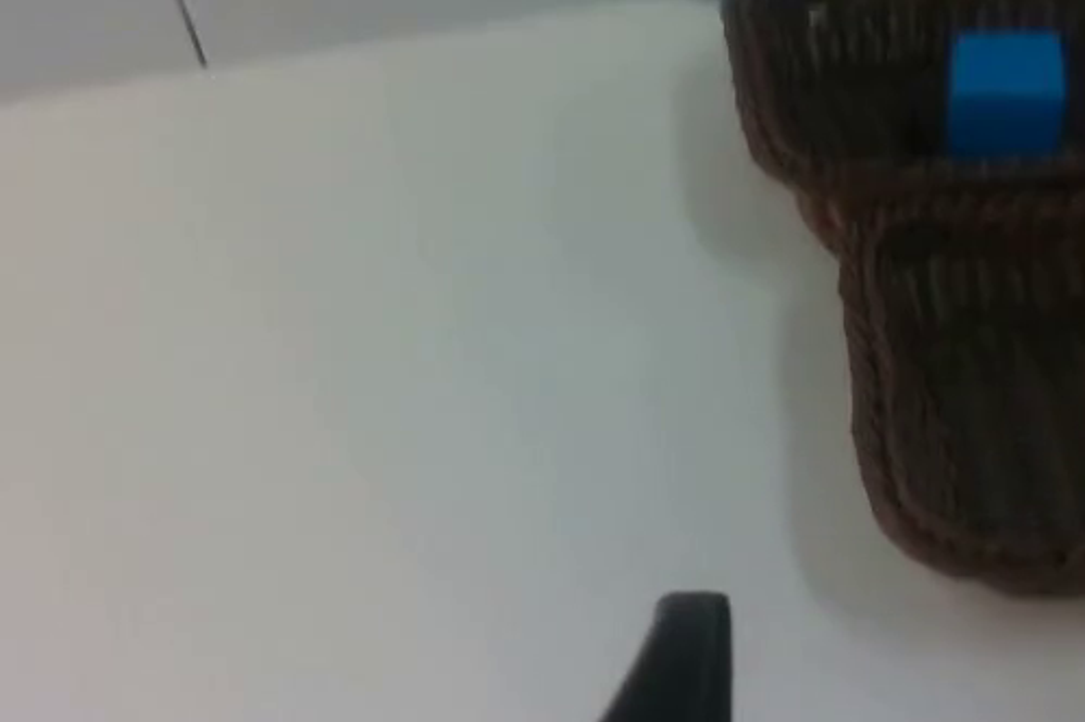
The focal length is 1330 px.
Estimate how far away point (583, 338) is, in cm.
58.6
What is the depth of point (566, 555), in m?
0.502
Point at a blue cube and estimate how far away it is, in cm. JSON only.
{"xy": [1007, 85], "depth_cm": 59.8}
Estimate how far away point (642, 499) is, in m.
0.519
